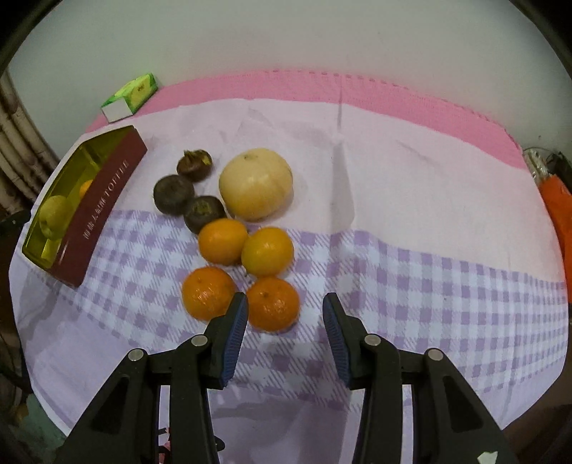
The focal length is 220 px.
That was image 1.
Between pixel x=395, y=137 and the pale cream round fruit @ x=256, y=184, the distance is 21.6 cm.
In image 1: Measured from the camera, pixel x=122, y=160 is 21.8 cm away.
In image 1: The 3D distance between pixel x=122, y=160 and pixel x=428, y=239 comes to 37.0 cm.
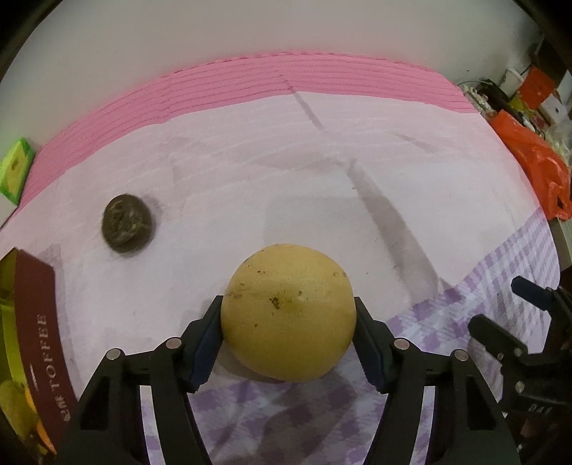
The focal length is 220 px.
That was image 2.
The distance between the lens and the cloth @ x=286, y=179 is 15.6 cm.
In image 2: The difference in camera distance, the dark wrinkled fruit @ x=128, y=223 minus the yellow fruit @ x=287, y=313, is 3.8 cm.
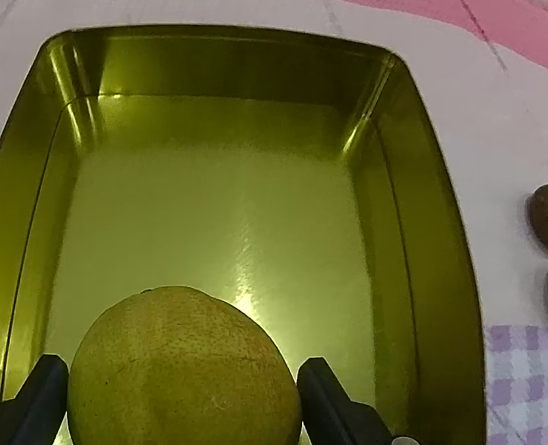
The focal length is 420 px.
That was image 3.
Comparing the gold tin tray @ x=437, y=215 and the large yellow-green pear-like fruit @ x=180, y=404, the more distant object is the gold tin tray.
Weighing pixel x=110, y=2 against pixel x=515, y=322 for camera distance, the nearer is pixel x=515, y=322.
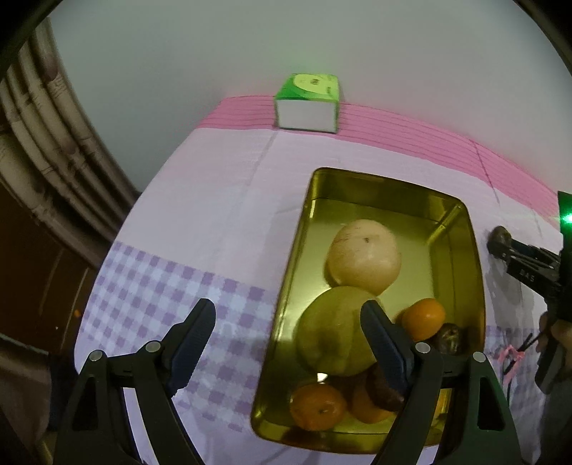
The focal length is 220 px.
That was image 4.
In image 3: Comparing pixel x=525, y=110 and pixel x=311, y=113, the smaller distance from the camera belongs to pixel x=311, y=113.
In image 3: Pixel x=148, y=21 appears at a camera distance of 24.1 cm.
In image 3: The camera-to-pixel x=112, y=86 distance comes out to 19.6 cm.
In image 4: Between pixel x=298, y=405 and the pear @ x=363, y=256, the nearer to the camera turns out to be pixel x=298, y=405.
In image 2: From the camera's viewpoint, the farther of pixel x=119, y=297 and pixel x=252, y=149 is pixel x=252, y=149.
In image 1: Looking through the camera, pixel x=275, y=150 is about 23.7 cm away.
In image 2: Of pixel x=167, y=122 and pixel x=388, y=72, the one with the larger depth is pixel x=388, y=72.
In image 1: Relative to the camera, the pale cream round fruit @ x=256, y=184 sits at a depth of 16.3 cm.
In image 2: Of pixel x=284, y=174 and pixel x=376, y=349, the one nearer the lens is pixel x=376, y=349.
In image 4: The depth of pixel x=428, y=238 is 20.7 cm.
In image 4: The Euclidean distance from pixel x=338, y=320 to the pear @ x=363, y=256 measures 5.6 cm.
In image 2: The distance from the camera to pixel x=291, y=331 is 7.5 cm.
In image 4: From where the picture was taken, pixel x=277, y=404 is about 14.2 cm away.
